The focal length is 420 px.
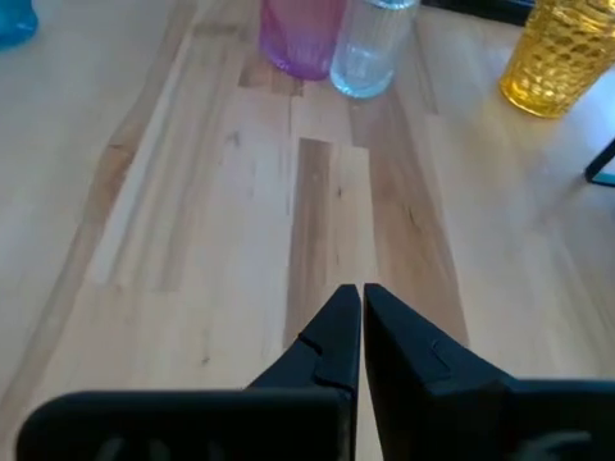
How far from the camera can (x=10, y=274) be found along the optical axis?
0.178m

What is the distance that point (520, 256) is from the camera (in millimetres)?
231

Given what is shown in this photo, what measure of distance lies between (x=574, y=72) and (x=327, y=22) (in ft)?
0.599

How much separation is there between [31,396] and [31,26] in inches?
9.32

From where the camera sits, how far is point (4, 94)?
0.782ft

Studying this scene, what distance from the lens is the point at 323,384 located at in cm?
5.8

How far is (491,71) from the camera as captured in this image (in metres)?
0.349

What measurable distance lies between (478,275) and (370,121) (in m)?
0.126

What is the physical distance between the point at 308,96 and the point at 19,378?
0.728 ft

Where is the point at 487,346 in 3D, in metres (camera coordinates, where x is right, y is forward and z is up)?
(0.086, 0.194, -0.055)

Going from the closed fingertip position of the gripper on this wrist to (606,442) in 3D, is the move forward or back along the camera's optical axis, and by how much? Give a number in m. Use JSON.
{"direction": "back", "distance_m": 0.074}

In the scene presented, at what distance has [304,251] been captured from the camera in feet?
0.685

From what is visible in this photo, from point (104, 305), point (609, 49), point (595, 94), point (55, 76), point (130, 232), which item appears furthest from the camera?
point (595, 94)

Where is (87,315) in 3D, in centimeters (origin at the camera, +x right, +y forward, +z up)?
(-9.0, 17.3, -3.5)

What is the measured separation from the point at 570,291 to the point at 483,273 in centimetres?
5.1

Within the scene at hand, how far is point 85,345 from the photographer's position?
0.545 ft

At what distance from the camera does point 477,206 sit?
24.9 centimetres

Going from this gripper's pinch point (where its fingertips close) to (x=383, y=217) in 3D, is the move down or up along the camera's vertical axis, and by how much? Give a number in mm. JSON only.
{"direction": "up", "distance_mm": 26}

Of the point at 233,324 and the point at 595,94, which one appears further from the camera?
the point at 595,94

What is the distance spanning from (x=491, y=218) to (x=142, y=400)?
0.245 meters

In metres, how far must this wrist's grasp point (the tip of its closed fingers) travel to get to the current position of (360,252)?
0.107

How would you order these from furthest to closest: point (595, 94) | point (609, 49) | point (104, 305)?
point (595, 94), point (609, 49), point (104, 305)

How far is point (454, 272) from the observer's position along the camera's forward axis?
0.713ft

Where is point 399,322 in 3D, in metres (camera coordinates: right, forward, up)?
(0.018, 0.080, -0.018)

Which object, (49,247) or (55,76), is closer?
(49,247)

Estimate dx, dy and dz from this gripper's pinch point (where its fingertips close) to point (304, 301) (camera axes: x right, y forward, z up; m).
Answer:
(-0.016, 0.084, -0.014)

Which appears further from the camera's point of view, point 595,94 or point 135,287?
point 595,94
